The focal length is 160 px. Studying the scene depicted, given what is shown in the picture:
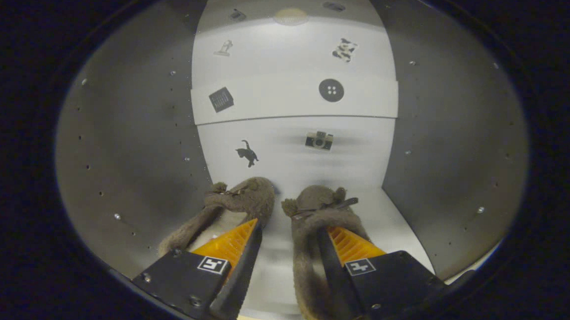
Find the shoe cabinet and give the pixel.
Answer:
[130, 142]

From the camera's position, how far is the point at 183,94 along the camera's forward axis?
200mm

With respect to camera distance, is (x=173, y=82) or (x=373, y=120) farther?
(x=373, y=120)

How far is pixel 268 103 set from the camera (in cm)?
22.5

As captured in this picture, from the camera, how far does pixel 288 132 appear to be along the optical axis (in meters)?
0.243

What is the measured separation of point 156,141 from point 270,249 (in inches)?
8.49

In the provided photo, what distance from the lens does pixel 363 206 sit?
244 millimetres

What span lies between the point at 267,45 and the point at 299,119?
0.495ft

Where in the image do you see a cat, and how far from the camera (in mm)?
(247,153), 264 mm

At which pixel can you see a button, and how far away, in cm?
(331,90), 20.9 cm

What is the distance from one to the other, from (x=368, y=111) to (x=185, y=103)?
0.296 meters

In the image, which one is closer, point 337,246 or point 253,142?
point 337,246

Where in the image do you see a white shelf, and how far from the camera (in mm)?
[294,97], 219 mm

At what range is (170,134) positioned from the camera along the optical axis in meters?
0.184

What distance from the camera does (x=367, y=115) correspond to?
8.67 inches

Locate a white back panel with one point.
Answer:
[289,161]

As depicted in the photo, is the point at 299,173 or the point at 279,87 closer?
the point at 279,87

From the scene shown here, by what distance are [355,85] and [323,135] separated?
0.345ft

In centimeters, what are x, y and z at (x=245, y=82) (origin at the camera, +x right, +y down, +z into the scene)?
(-6.2, -13.5, 21.2)

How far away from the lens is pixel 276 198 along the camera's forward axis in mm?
282

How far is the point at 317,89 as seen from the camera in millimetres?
210

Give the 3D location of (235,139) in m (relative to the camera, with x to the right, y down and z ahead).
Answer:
(-0.081, -0.038, 0.254)
